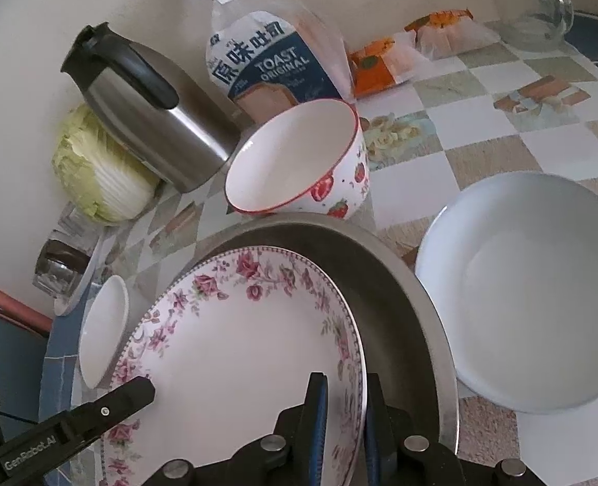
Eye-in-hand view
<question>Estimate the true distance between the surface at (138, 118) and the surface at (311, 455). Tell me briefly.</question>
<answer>Roughly 39.8 cm.</answer>
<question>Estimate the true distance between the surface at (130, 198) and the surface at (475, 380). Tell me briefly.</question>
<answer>Roughly 49.3 cm.</answer>
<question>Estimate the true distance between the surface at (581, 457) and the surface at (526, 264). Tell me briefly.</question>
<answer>Roughly 11.0 cm.</answer>
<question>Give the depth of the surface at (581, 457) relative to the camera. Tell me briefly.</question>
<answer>Estimated at 8.1 cm.</answer>
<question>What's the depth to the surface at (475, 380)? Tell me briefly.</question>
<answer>9.9 cm.</answer>
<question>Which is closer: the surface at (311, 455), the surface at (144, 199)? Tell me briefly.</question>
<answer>Looks like the surface at (311, 455).</answer>
